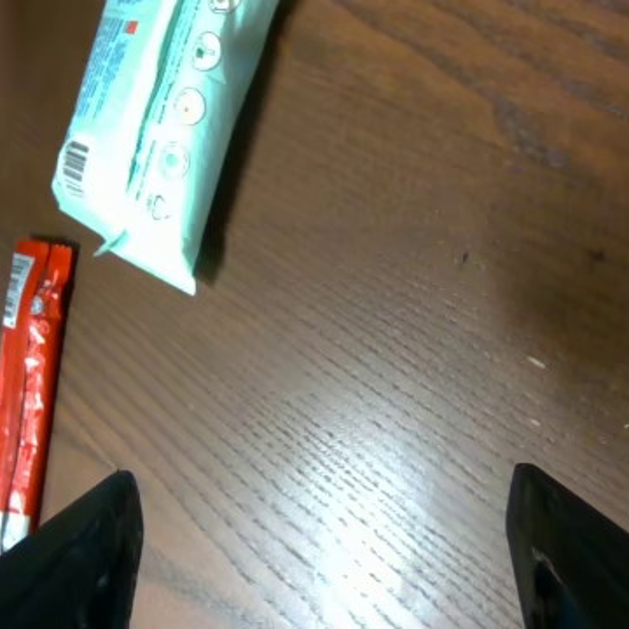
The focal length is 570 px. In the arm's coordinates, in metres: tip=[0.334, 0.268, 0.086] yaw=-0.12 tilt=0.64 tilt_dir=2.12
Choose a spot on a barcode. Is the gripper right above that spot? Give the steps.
Barcode: at (23, 262)
Spot straight below the gripper: (441, 439)
Error right in the image ≈ -0.185 m
Error up in the image ≈ 0.065 m
Image right, in the arm's axes = (cos(yaw), sin(yaw)) = (cos(-0.12), sin(-0.12)) = (0.993, -0.120)
Image up, in the arm's axes = (-sin(yaw), cos(yaw)) = (0.120, 0.993)
Move = error right * image right + error up * image up = -0.185 * (0.993, -0.120) + 0.065 * (0.120, 0.993) = (-0.176, 0.087) m
Target = tip + move = (0.334, 0.268) + (-0.176, 0.087) = (0.158, 0.355) m
Length of the move = sqrt((-0.176)^2 + 0.087^2) = 0.196 m
Lined up (within 0.02 m)? 0.196 >= 0.02, so no
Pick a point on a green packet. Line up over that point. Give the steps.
Green packet: at (177, 46)
Spot straight below the gripper: (441, 439)
Error right in the image ≈ -0.087 m
Error up in the image ≈ 0.136 m
Image right, in the arm's axes = (cos(yaw), sin(yaw)) = (cos(-0.12), sin(-0.12)) = (0.993, -0.120)
Image up, in the arm's axes = (-sin(yaw), cos(yaw)) = (0.120, 0.993)
Move = error right * image right + error up * image up = -0.087 * (0.993, -0.120) + 0.136 * (0.120, 0.993) = (-0.070, 0.145) m
Target = tip + move = (0.334, 0.268) + (-0.070, 0.145) = (0.264, 0.413) m
Length of the move = sqrt((-0.070)^2 + 0.145^2) = 0.161 m
Lined up before moving (within 0.02 m)? 0.161 >= 0.02, so no
